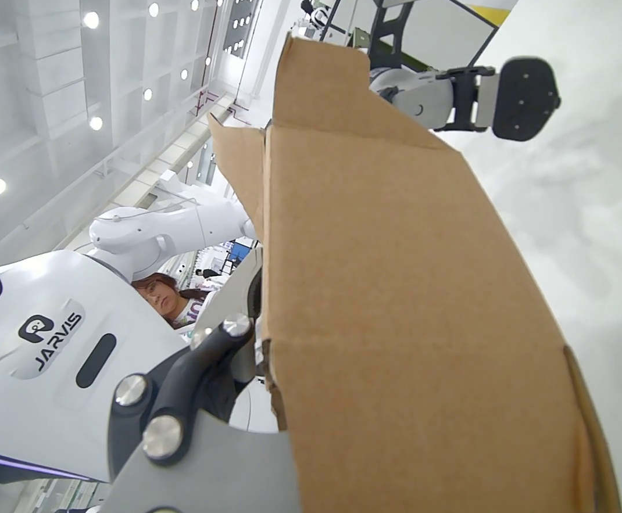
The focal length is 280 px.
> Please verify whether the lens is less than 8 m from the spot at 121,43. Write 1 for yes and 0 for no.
1
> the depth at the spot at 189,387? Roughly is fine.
0.06 m
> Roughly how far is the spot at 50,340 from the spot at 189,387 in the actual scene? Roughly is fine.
0.35 m
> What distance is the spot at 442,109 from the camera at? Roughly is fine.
0.23 m
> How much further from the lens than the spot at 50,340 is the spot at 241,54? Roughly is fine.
5.28 m
